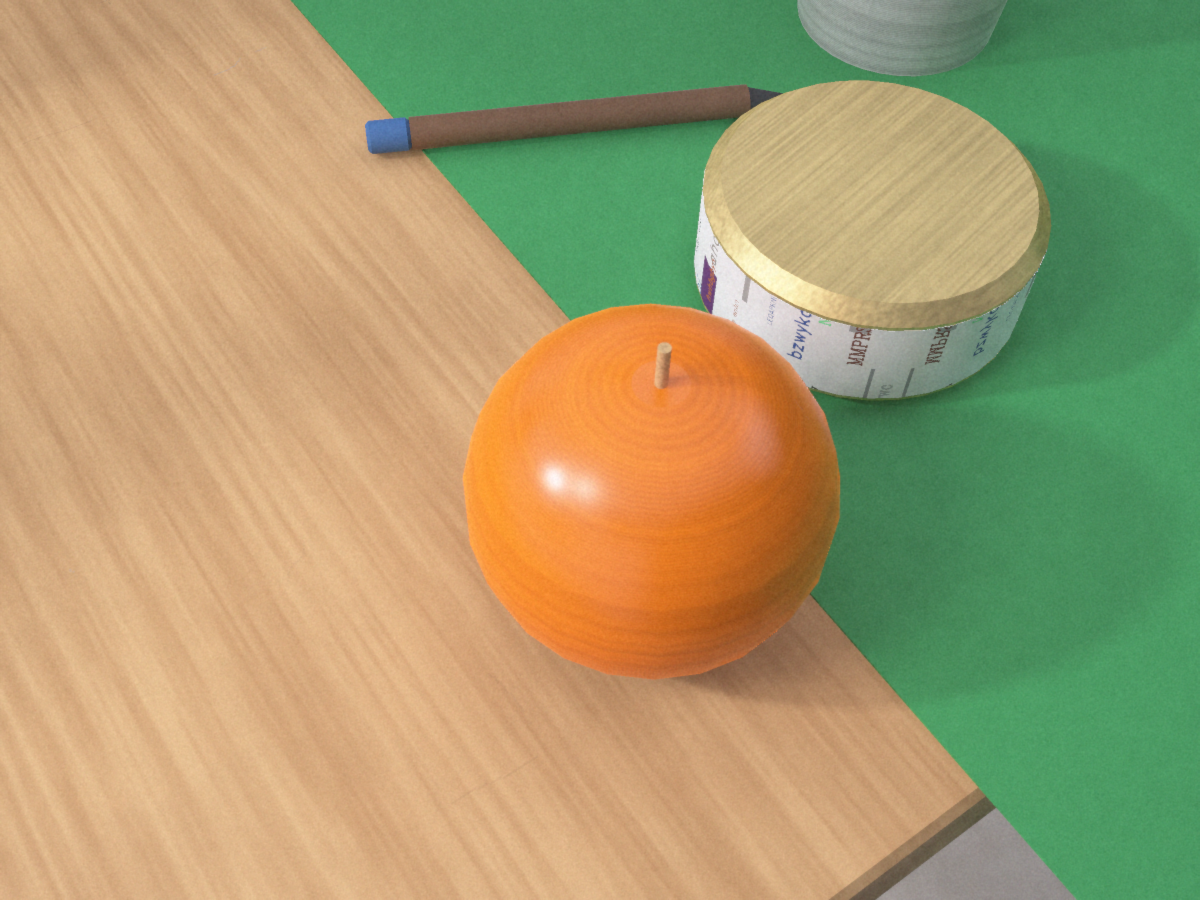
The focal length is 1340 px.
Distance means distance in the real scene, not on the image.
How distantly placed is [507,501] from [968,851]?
3.136ft

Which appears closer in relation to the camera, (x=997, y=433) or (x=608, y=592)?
(x=608, y=592)

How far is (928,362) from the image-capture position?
1.037 feet

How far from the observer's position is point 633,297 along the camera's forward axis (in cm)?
34.9

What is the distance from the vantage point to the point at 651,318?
10.15 inches

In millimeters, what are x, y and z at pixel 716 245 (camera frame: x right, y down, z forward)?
(28, -49, 321)

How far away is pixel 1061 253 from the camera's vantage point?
0.362m

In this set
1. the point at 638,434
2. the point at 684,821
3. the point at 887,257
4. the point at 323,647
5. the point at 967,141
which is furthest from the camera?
the point at 967,141

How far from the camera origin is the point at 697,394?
24.3cm

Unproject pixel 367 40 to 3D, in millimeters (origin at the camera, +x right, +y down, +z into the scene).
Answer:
(-71, -124, 407)

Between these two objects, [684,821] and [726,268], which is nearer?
[684,821]

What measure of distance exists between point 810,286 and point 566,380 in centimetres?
8.3

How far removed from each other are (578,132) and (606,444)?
0.555 feet

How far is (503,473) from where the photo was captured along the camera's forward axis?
9.74 inches

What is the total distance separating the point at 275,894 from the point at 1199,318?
0.266m

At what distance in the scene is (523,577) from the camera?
0.814 ft

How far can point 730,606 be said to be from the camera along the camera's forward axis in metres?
0.243
